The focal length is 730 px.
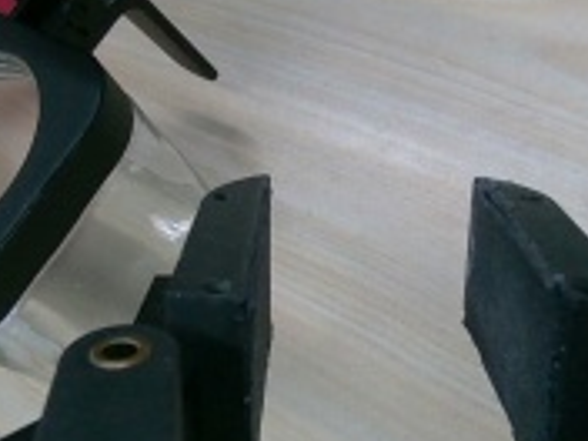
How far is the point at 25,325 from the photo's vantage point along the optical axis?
17.7 cm

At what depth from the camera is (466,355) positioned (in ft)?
0.635

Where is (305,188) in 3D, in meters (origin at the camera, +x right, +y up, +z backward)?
(0.004, 0.010, -0.229)

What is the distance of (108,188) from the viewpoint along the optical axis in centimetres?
17.3

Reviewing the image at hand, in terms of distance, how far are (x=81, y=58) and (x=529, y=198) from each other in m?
0.111

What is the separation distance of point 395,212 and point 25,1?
0.116m

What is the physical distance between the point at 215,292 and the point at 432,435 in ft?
0.423

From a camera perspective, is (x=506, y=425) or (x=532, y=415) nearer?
(x=532, y=415)

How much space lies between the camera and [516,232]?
8.7 cm

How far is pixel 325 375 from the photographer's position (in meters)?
0.203

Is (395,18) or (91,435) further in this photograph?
(395,18)

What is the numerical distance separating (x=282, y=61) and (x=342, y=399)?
4.68 inches

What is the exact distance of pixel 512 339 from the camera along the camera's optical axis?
3.43 inches

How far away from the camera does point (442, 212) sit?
8.35 inches

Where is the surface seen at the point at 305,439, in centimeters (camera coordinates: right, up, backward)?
(0.3, -5.9, -19.8)

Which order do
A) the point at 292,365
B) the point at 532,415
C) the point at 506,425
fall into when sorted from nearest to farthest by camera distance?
the point at 532,415 → the point at 506,425 → the point at 292,365

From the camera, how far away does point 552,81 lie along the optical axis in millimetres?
218

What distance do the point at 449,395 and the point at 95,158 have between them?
107mm

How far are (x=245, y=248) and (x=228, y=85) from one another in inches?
7.02

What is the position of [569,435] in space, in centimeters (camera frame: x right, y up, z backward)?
(2.9, -2.3, -7.7)

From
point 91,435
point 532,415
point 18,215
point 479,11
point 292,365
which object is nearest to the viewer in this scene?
point 91,435

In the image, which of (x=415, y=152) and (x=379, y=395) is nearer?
(x=379, y=395)

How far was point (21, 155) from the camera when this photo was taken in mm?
273
